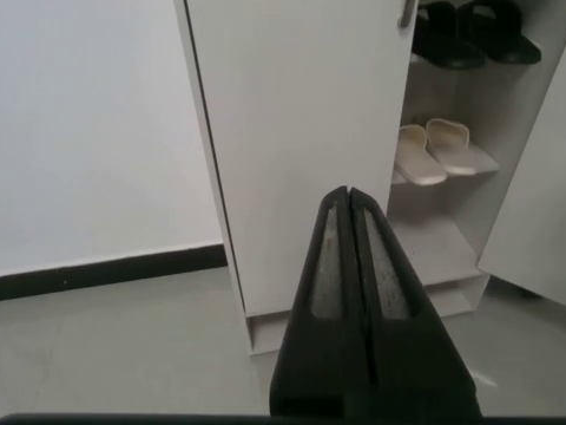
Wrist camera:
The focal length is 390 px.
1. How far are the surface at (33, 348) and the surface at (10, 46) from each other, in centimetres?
64.4 centimetres.
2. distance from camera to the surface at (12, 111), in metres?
0.795 metres.
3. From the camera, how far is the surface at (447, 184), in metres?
0.875 metres.
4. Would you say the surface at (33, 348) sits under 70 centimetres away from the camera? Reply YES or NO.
NO.
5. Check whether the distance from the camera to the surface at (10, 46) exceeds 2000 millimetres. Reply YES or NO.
NO.
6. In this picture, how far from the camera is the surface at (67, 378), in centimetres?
86.9 centimetres.
